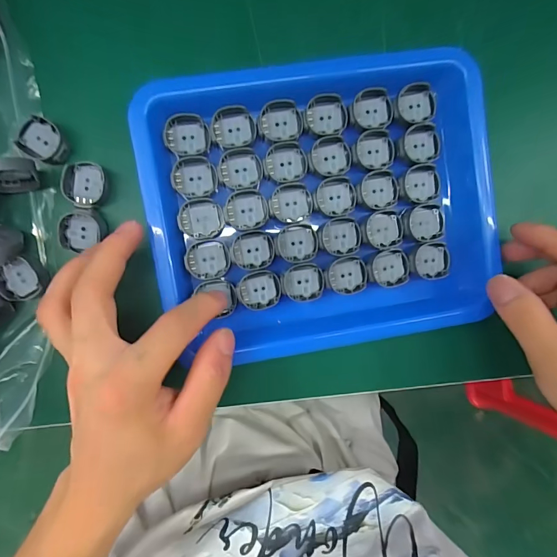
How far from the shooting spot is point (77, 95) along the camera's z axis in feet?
0.800

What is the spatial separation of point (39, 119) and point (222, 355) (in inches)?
7.26

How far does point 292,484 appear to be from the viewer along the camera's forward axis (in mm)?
265

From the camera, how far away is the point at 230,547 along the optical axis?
236mm

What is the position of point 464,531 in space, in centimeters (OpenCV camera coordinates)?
(52.0, 70.8, 104.2)

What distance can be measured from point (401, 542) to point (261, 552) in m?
0.090

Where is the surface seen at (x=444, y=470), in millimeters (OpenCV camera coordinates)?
(477, 552, 1070)

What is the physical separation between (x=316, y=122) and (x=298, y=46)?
0.184ft

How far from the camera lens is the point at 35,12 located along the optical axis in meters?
0.222

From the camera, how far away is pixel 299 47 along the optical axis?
0.252 m

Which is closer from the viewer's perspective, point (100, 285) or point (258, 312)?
point (100, 285)

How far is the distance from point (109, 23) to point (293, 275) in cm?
20.1

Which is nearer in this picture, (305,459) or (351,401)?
(305,459)

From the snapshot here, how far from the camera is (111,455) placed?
0.189 meters

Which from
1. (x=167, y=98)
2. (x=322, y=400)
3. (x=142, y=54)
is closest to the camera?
(x=167, y=98)

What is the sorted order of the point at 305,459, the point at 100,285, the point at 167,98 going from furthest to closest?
1. the point at 305,459
2. the point at 167,98
3. the point at 100,285

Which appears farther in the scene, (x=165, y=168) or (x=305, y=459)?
(x=305, y=459)

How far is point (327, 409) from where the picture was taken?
0.387 m

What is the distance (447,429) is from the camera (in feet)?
3.473

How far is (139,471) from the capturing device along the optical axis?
0.193 m

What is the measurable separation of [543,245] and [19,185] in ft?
1.073

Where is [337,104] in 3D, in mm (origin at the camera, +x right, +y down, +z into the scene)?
(39, -114, 244)

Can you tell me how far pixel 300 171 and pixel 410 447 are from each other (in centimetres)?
37.9
